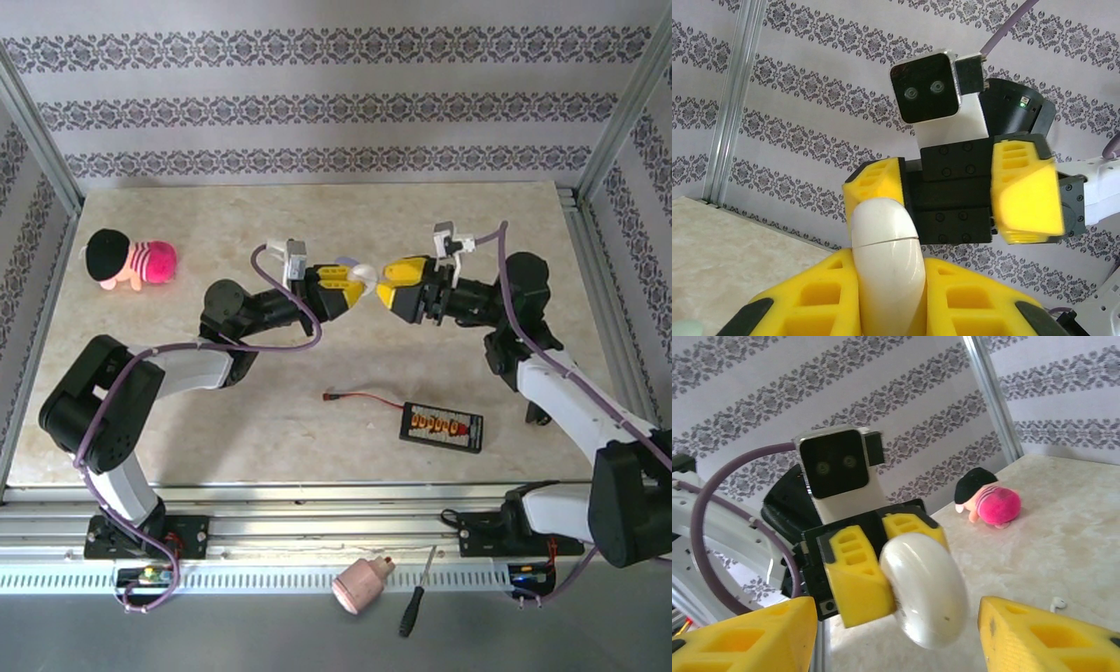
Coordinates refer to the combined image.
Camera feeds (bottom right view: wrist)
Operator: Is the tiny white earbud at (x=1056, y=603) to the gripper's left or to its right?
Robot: right
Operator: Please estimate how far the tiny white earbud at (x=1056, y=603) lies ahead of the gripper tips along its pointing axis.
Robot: approx. 21 centimetres
